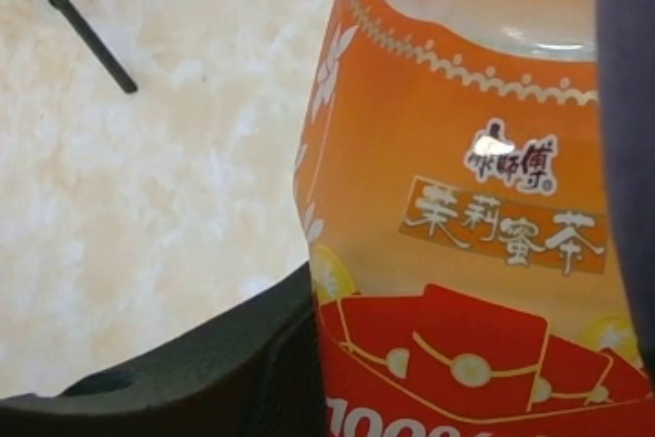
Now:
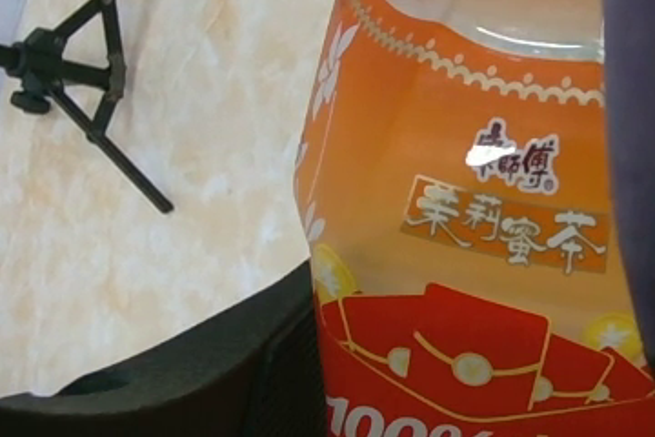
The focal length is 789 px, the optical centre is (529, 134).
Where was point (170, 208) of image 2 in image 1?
[133, 88]
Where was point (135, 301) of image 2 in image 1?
[84, 181]
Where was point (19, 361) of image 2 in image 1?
out of view
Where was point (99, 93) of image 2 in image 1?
out of view
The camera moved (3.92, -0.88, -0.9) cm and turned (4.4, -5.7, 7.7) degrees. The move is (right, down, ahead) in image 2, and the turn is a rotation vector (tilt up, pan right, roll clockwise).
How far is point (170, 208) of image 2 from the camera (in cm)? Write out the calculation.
In image 1: (133, 88)
Lens distortion: small
With the camera's turn undone = (133, 88) rotated by (-4.4, 5.7, -7.7) degrees = (228, 195)
Shift in x = 228 − 170 = 58 px
Pixels from centre = 228 − 529 = -301 px
Depth = (focal length × move right − pixels from centre × move ahead) ÷ shift = (789 × 3.92 − (-301) × (-0.9)) ÷ 58 = (3092.88 − 270.9) ÷ 58 = 2821.98 ÷ 58 = 48.7 cm
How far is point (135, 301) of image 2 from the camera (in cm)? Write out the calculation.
In image 1: (84, 181)
Lens distortion: small
With the camera's turn undone = (84, 181) rotated by (-4.4, 5.7, -7.7) degrees = (192, 290)
Shift in x = 192 − 135 = 57 px
Pixels from centre = 192 − 529 = -337 px
Depth = (focal length × move right − pixels from centre × move ahead) ÷ shift = (789 × 3.92 − (-337) × (-0.9)) ÷ 57 = (3092.88 − 303.3) ÷ 57 = 2789.58 ÷ 57 = 48.9 cm
